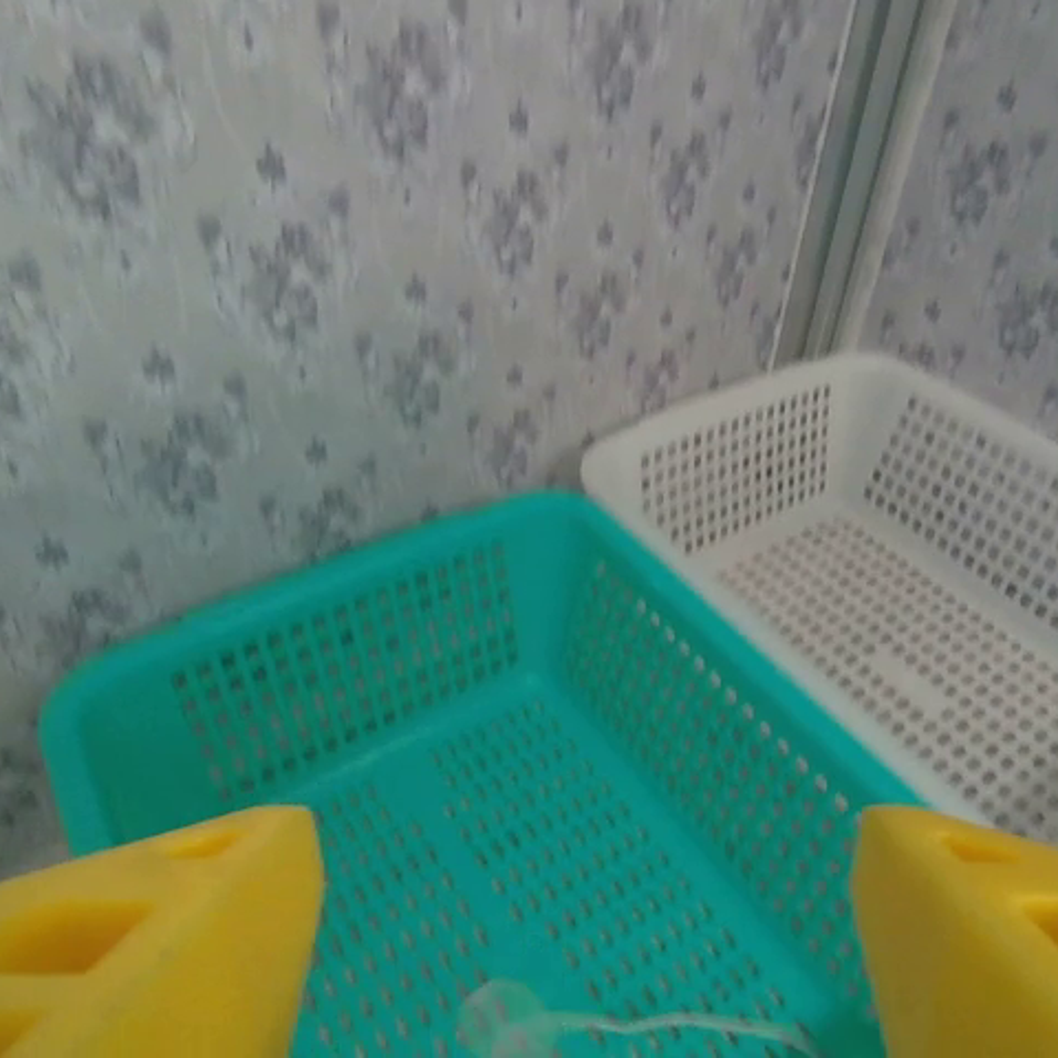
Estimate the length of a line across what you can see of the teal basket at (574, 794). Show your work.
Physical span ≈ 31.0 cm
Opposite edges: (51, 775), (891, 775)
Span in the image = 891 − 51 = 840 px
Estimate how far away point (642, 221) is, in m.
0.464
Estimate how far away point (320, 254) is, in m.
0.350
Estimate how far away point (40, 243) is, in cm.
28.1
